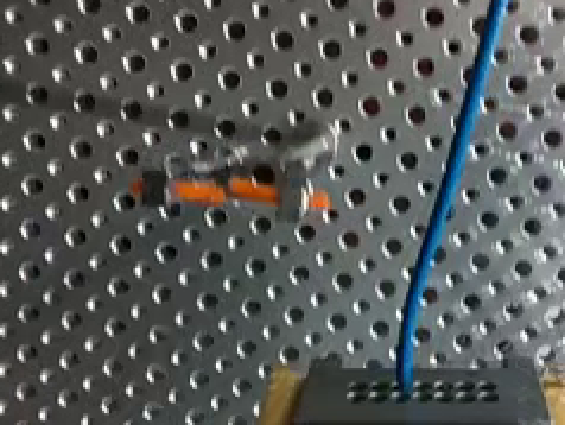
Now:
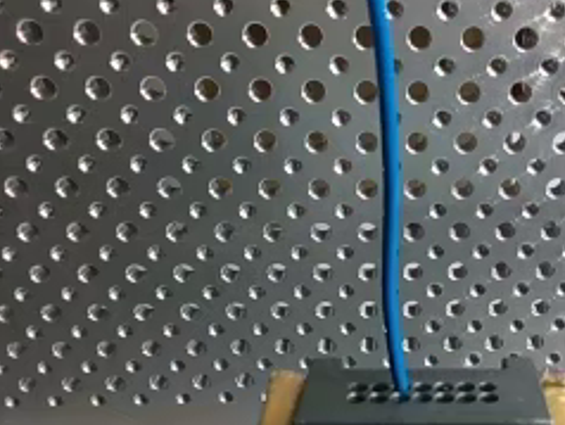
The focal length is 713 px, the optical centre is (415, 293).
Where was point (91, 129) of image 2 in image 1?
out of view
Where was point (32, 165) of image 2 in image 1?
out of view
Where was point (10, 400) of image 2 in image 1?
out of view
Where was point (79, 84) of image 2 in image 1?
out of view
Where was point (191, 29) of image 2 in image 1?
out of view
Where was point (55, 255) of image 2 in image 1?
out of view
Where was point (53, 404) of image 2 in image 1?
out of view
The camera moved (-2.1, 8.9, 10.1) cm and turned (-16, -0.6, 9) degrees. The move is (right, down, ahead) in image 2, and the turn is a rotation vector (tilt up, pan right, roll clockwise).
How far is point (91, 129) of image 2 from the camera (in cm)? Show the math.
In image 1: out of view, so can't triangulate
Estimated depth ≈ 27.4 cm
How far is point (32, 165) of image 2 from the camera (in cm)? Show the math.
In image 1: out of view, so can't triangulate
Estimated depth ≈ 28.1 cm
